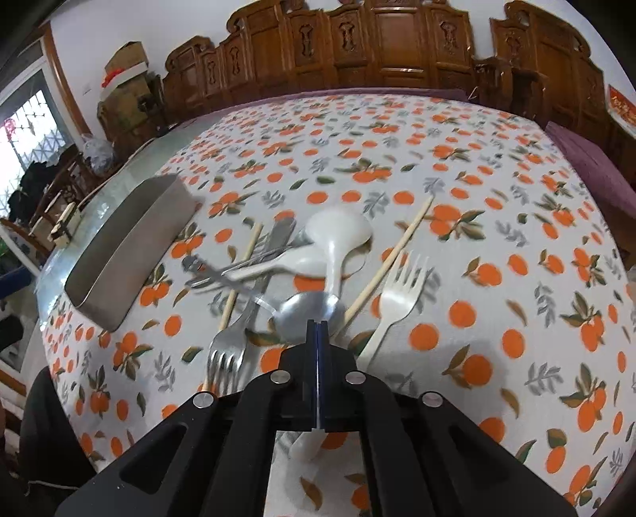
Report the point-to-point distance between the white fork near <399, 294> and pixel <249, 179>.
About 244 millimeters apart.
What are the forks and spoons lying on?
The tablecloth on the table
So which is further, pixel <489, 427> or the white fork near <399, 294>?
The white fork near <399, 294> is more distant.
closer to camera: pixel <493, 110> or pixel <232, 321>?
I'd say pixel <232, 321>.
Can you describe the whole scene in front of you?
I see a table covered with a patterned cloth, with a jumble of forks, spoons and chopsticks in the middle and a grey metal tray at the left. Carved wooden seating runs along the far side of the table. My black gripper reaches in from the bottom of the view.
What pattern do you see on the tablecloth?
Orange fruits and leaves
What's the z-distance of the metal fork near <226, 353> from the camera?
About 153 millimeters from the camera.
